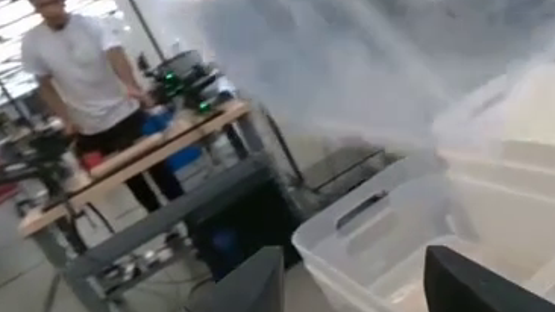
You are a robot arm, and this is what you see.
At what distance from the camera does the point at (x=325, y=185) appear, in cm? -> About 299.9 centimeters
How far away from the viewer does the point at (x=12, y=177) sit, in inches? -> About 102.3 inches
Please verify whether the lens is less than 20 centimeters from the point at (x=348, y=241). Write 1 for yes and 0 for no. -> 0
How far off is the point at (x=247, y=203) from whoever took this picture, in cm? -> About 240.1 centimeters
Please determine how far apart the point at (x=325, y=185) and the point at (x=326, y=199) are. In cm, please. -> About 15.9 centimeters
